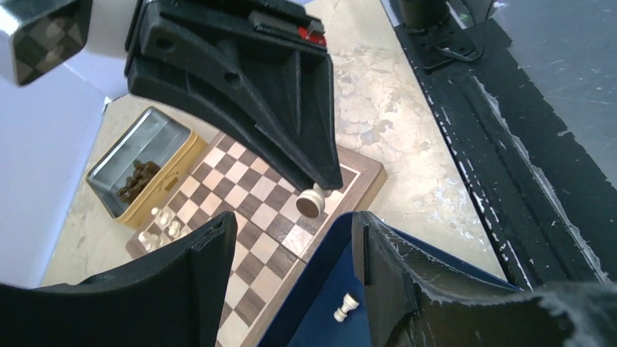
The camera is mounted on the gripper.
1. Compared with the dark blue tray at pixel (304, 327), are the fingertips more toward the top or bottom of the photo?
Top
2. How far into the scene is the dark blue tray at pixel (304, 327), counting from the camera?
Around 34.5 cm
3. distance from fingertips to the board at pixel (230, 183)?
Around 34.3 cm
